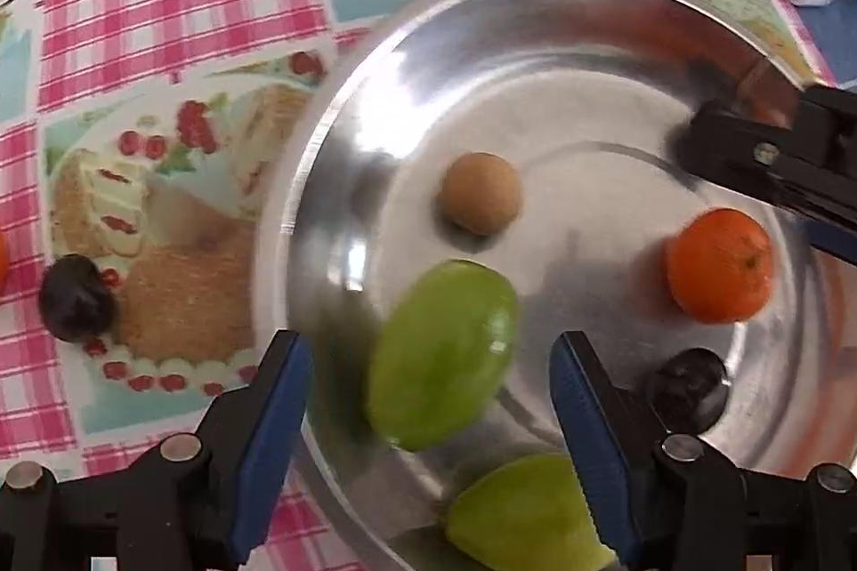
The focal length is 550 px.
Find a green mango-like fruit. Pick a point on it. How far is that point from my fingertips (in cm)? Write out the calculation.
Where the fingertips would meet: pixel (425, 346), depth ≈ 13.1 cm
Green mango-like fruit: pixel (440, 357), depth ≈ 13.7 cm
Forward = object depth - fingertip depth = 13.7 - 13.1 = 0.6 cm
Right of the fingertips ≈ 0.4 cm
Down from the fingertips ≈ 0.5 cm
Total distance = √(forward² + right² + down²) = √(0.6² + 0.4² + 0.5²) = 0.9 cm
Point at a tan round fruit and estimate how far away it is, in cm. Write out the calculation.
Position in the image: (481, 192)
Edges: (444, 174), (518, 211)
Size in pixels = √((518 - 444)² + (211 - 174)²) = 83 px
Real size ≈ 2.6 cm
Depth = focal length × real size / size in pixels = 550 × 2.6 / 83 = 17.2 cm
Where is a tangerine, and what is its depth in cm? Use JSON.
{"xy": [718, 265], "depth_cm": 15.5}
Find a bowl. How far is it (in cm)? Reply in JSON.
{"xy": [574, 72], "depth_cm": 20.5}
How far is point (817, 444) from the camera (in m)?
0.156
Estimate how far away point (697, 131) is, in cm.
19.3
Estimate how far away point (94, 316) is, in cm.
14.1
